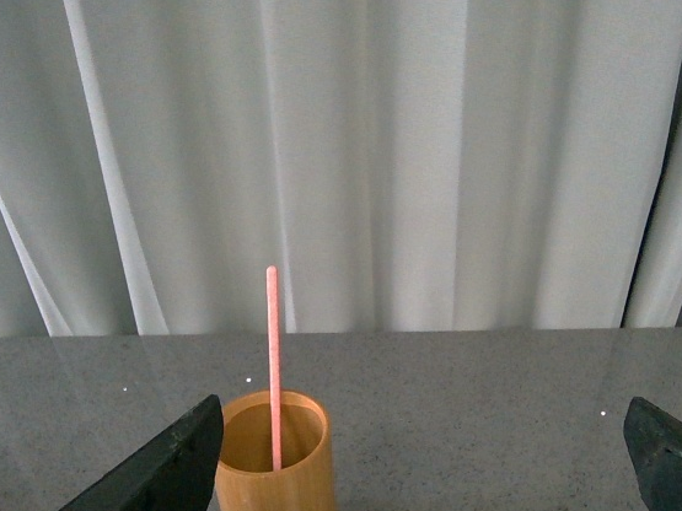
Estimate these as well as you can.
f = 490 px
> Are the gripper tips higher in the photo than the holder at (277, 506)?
yes
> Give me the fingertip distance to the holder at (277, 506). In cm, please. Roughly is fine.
23 centimeters
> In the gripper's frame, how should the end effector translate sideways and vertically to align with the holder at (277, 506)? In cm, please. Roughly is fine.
7 centimeters to the left, then 19 centimeters down
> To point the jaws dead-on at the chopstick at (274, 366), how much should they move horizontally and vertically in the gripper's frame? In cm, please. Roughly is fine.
8 centimeters to the left, then 14 centimeters down
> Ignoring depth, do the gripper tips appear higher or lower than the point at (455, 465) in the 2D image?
higher
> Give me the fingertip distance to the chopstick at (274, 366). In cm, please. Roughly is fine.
25 centimeters
